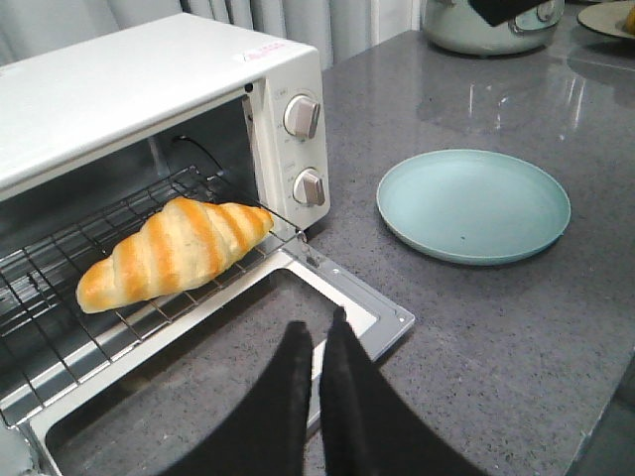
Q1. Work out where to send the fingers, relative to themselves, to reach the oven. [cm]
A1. left 12.2, then up 1.8, then forward 22.9

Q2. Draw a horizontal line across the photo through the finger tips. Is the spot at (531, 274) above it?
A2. yes

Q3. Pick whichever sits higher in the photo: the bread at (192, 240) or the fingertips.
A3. the bread at (192, 240)

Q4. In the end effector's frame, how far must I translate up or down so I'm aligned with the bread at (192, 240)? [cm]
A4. down 7.0

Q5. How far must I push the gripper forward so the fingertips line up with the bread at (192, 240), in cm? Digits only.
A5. 23.6

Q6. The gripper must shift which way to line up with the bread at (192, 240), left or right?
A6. left

